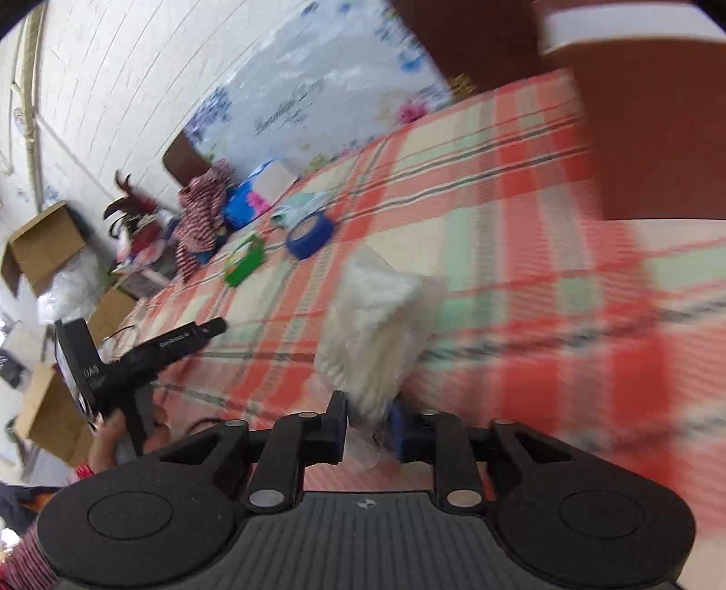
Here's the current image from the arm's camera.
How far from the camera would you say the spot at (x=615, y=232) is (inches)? 5.5 inches.
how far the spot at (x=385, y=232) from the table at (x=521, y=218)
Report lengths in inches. 4.5 inches.
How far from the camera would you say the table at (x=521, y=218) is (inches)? 7.4 inches.
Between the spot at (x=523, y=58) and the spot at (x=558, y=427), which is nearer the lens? The spot at (x=558, y=427).
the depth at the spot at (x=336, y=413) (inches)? 4.1 inches.
